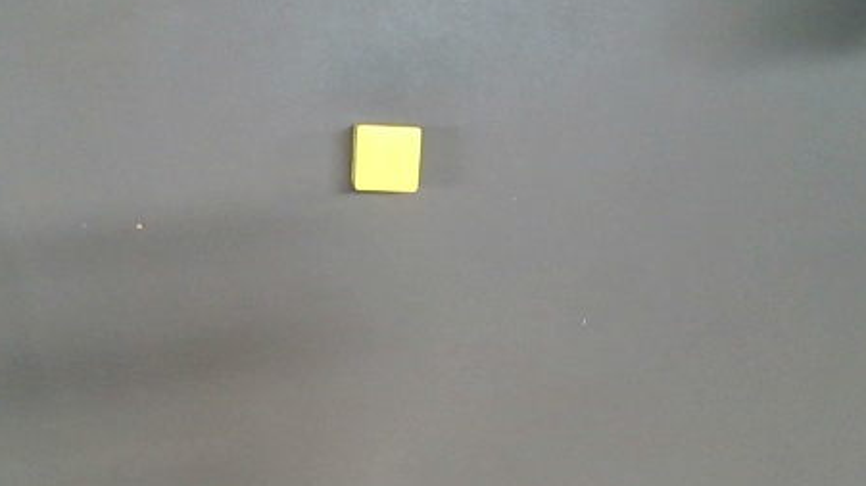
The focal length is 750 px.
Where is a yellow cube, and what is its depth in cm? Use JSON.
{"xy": [386, 158], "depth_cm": 57.5}
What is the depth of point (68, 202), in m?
0.609
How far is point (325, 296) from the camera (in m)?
0.639
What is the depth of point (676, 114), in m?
0.621
